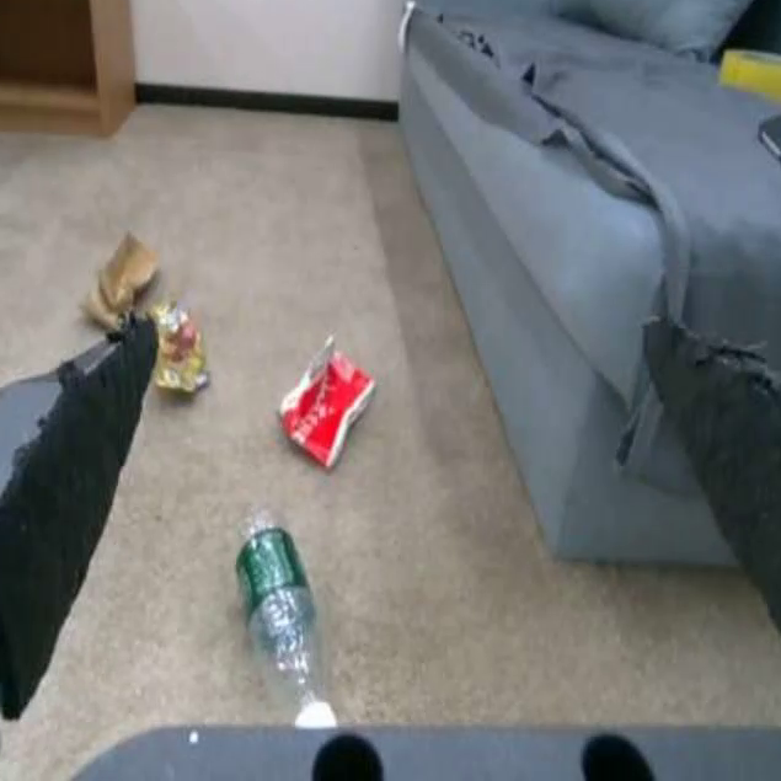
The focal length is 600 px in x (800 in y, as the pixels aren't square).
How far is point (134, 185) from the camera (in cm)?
135.8
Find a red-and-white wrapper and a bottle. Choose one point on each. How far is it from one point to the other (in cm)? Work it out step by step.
Red-and-white wrapper: pixel (327, 401), depth ≈ 78.0 cm
Bottle: pixel (274, 586), depth ≈ 51.4 cm
Gap in the image plane ≈ 10.4 cm
Depth gap = 78.0 - 51.4 = 26.6 cm
Distance = √(gap in the image plane² + depth gap²) = √(10.4² + 26.6²) = 28.6 cm
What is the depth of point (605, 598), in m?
0.615
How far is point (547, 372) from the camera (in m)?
0.651
